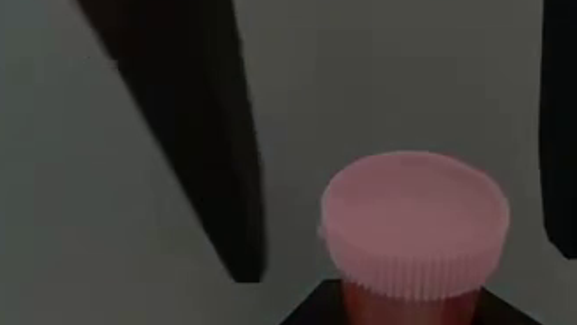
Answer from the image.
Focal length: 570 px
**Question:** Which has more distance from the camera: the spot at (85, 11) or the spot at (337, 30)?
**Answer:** the spot at (337, 30)

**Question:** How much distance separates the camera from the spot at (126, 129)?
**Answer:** 5.6 inches

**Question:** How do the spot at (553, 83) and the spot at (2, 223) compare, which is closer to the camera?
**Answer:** the spot at (553, 83)

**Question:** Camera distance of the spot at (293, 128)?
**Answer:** 5.5 inches

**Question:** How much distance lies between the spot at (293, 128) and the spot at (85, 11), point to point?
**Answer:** 2.9 inches

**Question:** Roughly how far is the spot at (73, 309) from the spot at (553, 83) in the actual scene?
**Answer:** 4.1 inches

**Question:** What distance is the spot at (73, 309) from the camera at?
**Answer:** 5.0 inches

